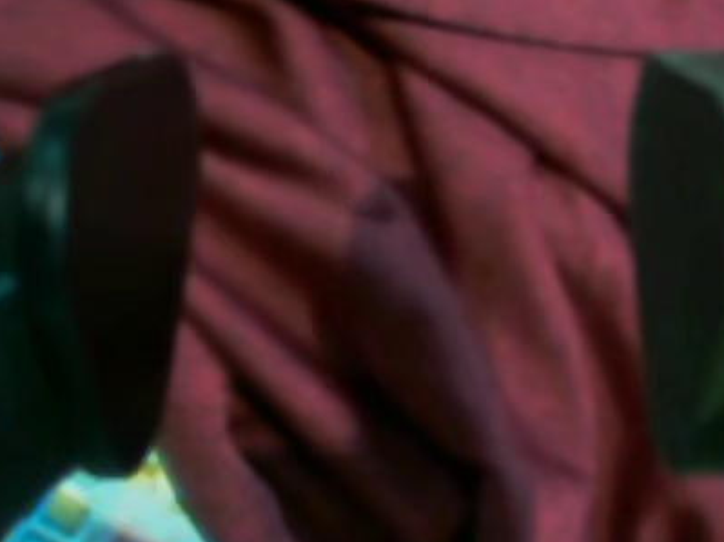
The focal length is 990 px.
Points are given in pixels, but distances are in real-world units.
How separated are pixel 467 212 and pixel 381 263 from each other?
0.022 m

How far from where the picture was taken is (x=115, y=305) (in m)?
0.095

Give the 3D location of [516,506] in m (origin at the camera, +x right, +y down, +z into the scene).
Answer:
(0.029, 0.044, 0.187)

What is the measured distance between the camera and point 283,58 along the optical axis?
0.632ft

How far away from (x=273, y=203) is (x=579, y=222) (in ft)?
0.214

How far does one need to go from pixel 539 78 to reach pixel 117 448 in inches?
5.41

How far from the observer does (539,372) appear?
20.3cm

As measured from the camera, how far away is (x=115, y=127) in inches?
3.70

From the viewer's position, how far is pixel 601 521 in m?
0.205

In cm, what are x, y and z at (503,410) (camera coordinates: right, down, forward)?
(2.8, 2.7, 19.3)

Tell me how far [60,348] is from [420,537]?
11.6 cm

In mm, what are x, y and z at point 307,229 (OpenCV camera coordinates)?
(-10, -8, 187)

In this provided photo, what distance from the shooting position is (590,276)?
0.669ft

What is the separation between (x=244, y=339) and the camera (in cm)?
18.6

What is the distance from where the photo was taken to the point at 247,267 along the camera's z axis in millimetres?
188

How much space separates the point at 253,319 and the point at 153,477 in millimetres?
33

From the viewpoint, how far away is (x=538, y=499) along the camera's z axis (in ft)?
0.623
